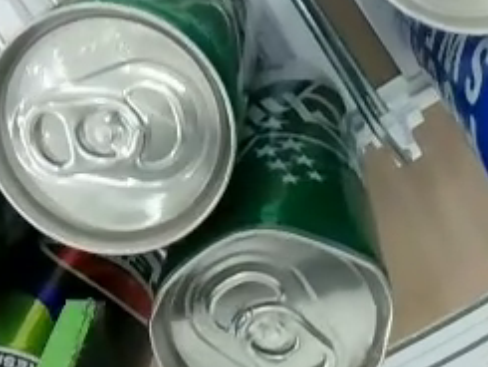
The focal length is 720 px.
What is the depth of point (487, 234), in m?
0.284
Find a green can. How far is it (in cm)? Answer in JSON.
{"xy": [269, 322], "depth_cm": 14.5}
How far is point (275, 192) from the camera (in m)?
0.154
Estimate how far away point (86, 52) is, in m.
0.136
